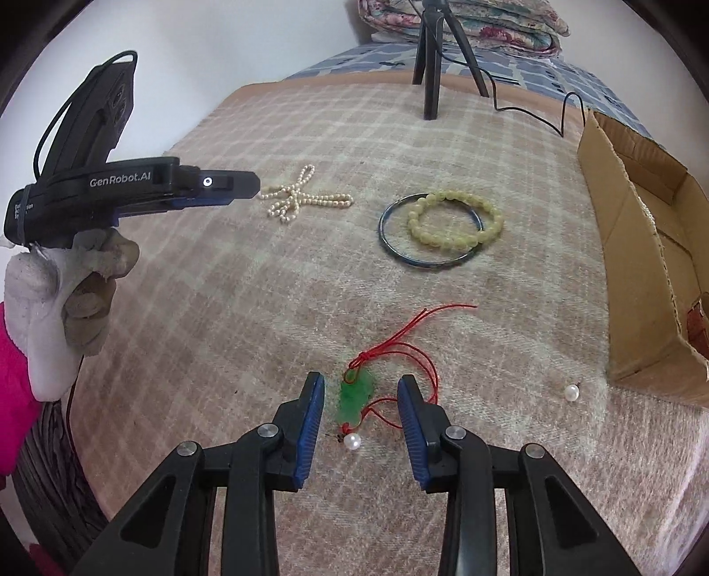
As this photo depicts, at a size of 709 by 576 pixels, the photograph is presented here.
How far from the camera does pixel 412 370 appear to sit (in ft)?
0.433

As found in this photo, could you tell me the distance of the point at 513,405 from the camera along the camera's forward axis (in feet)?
0.371

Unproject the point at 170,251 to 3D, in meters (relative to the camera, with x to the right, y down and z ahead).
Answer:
(-0.181, -0.056, 0.218)

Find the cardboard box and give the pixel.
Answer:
[638, 283]

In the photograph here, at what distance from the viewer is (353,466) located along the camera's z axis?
4.57 inches

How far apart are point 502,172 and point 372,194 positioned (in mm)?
115

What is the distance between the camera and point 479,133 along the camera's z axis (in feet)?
0.719

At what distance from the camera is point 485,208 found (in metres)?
0.165

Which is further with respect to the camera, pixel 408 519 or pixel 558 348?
pixel 558 348

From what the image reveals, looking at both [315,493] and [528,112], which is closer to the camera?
[315,493]

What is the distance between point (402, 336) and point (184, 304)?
6.47 inches

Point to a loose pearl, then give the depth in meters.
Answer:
[571, 391], 0.103 meters

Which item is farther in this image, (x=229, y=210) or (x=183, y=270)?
(x=229, y=210)

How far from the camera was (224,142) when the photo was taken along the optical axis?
0.313 metres

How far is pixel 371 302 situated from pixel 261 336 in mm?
68

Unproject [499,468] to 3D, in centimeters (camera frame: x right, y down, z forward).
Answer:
(4.1, 4.6, 6.0)

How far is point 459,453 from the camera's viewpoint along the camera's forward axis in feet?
0.215

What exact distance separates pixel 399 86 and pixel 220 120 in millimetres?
339

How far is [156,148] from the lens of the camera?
364 mm
